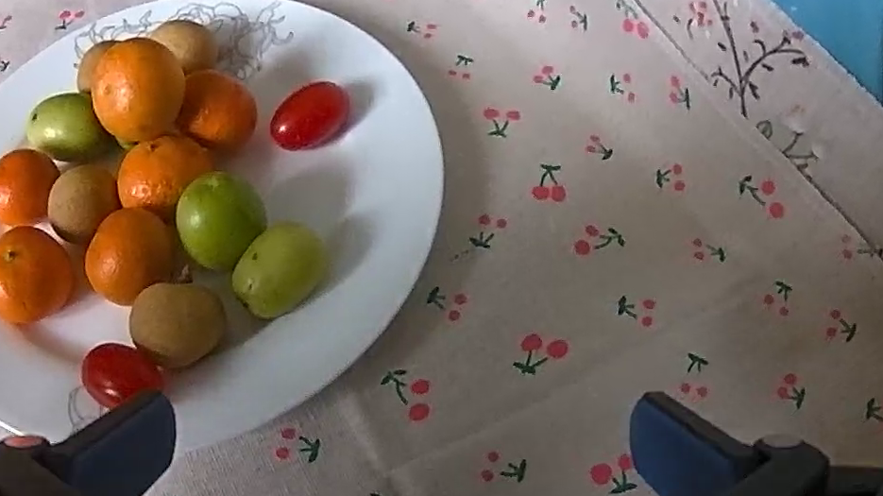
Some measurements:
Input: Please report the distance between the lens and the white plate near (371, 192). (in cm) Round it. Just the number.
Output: 24
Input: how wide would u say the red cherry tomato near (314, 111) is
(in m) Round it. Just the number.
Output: 0.02
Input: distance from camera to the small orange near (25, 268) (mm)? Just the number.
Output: 208
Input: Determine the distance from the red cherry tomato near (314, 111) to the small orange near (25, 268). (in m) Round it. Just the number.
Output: 0.12
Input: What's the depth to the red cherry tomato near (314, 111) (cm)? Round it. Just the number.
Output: 25
